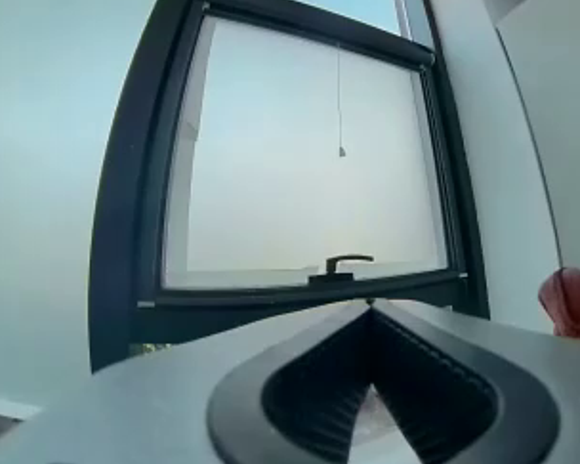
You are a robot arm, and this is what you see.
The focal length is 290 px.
- Which lies at the greater depth: pixel <208, 348> or pixel <214, 77>? Tell me briefly.
- Probably pixel <214, 77>.
- Is distance camera to pixel <481, 18> smaller than 1600 millimeters? Return a boolean.
- true
- distance from pixel <395, 270> to pixel <149, 323> in millimetres? No need to be exact. Tell me briefly.
- About 634 millimeters, straight-line.
- From this vantage point, how far off is pixel <395, 270> in millimetres? No need to be exact. Tell me briefly.
- 822 millimeters, roughly.
- quick check: pixel <376, 245> or pixel <149, 323> closer to cam? Tell me briefly.
- Pixel <149, 323> is closest.
- In this picture, how far from the camera is pixel <510, 352> in millimetres? No need to be exact. Tell me briefly.
- It's roughly 65 millimeters from the lens.
